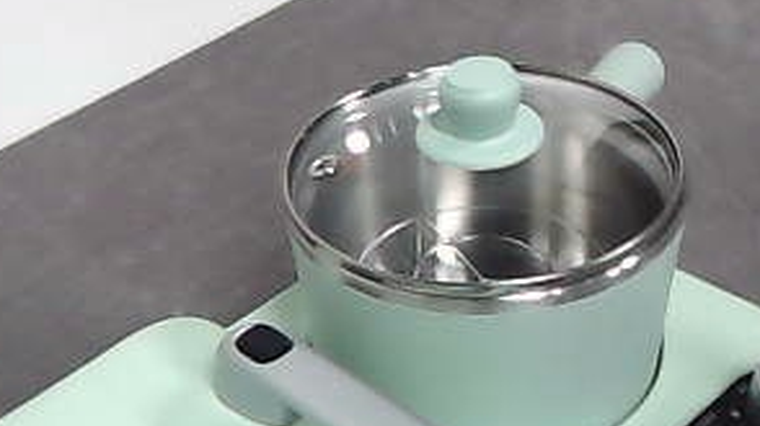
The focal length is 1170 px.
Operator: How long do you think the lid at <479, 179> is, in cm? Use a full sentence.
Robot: In real life, the lid at <479, 179> is about 15 centimetres long.
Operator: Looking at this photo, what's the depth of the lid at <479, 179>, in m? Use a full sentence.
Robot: The lid at <479, 179> has a depth from the camera of 0.46 metres.
